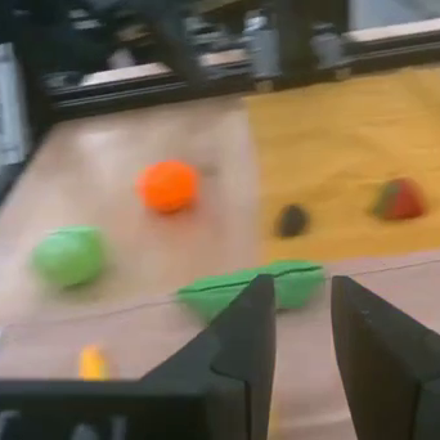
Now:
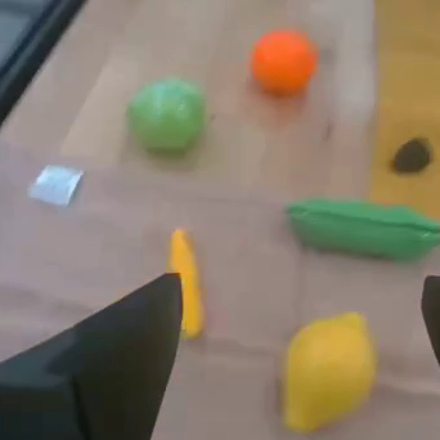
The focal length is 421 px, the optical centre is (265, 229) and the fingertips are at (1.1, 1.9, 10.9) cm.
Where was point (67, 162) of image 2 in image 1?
out of view
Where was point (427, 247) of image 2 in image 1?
[310, 285]
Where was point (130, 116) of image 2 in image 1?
[39, 266]
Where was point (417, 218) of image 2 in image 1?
[297, 264]
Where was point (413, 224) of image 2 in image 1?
[291, 269]
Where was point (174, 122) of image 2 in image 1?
[72, 258]
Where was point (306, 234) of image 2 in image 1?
[204, 312]
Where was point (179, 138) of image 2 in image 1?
[83, 270]
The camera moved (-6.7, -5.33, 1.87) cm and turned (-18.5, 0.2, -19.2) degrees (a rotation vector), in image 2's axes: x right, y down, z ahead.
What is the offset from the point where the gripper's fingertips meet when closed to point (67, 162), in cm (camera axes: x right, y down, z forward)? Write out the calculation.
In image 1: out of view, so can't triangulate
Depth ≈ 28.1 cm
Right of the camera = (x − centre x) × depth ÷ focal length = (67 − 265) × 28.1 ÷ 421 = -13.2 cm
Down from the camera = (y − centre y) × depth ÷ focal length = (162 − 229) × 28.1 ÷ 421 = -4.5 cm
Offset = (right, down, depth) − fingertips = (-13.2, -4.5, 28.1) − (1.1, 1.9, 10.9) = (-14.3, -6.4, 17.2) cm
Between the fingers? no
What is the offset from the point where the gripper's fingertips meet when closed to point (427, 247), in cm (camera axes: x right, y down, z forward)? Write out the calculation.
In image 1: (310, 285)
Lens distortion: small
With the camera's turn undone = (310, 285) rotated by (18.5, -0.2, 19.2) degrees = (311, 162)
Disparity in x = 311 − 427 = -116 px
Pixels from centre = 311 − 265 = 46 px
Depth = (focal length × move right − pixels from centre × move ahead) ÷ disparity = (421 × (-6.7) − 46 × 1.87) ÷ (-116) = (-2820.7 − 86.02) ÷ (-116) = -2906.72 ÷ (-116) = 25.1 cm
Right of the camera = (x − centre x) × depth ÷ focal length = (427 − 265) × 25.1 ÷ 421 = 9.7 cm
Down from the camera = (y − centre y) × depth ÷ focal length = (247 − 229) × 25.1 ÷ 421 = 1.1 cm
Offset = (right, down, depth) − fingertips = (9.7, 1.1, 25.1) − (1.1, 1.9, 10.9) = (8.6, -0.8, 14.2) cm
Between the fingers? no
